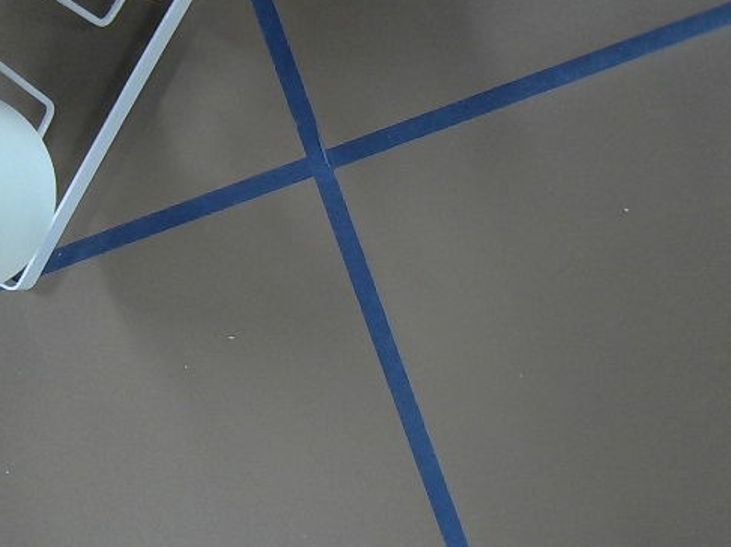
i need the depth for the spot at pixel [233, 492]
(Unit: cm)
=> 33.3
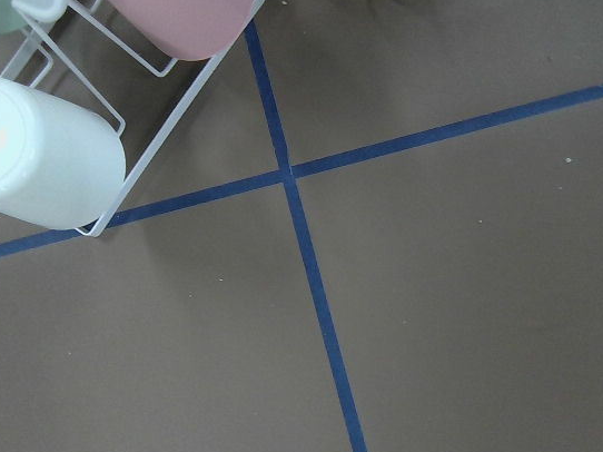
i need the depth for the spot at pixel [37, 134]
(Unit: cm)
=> 23.1
